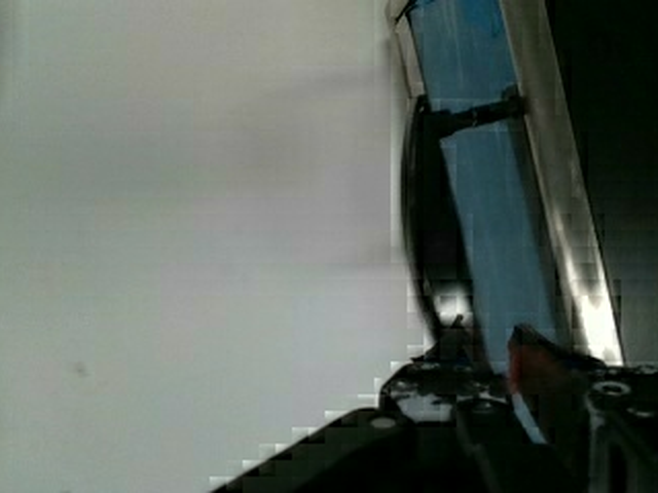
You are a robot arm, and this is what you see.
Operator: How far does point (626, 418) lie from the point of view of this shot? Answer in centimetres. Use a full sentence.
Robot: The camera is separated from point (626, 418) by 11 cm.
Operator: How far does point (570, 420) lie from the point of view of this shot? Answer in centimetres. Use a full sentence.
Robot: The camera is separated from point (570, 420) by 13 cm.
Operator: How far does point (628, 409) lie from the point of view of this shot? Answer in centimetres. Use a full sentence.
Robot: The camera is separated from point (628, 409) by 11 cm.
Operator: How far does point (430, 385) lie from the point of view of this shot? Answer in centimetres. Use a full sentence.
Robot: The camera is separated from point (430, 385) by 13 cm.
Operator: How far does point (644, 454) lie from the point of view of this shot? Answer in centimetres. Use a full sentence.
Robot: The camera is separated from point (644, 454) by 10 cm.
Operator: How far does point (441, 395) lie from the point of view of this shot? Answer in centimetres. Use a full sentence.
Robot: The camera is separated from point (441, 395) by 12 cm.
